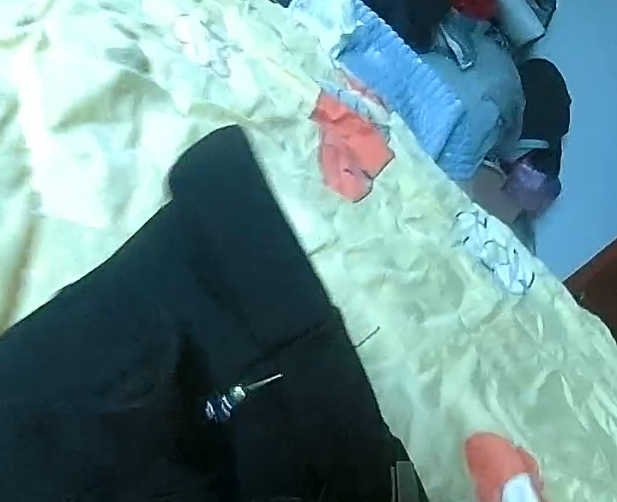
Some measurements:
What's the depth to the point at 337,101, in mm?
Roughly 594 mm from the viewpoint.
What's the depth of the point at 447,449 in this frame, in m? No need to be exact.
Maybe 0.34 m.
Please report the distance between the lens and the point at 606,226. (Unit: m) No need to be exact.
Its depth is about 2.36 m.
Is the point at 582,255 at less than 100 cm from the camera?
no
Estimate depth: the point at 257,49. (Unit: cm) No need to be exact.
Approximately 56 cm.
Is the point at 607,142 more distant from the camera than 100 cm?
yes
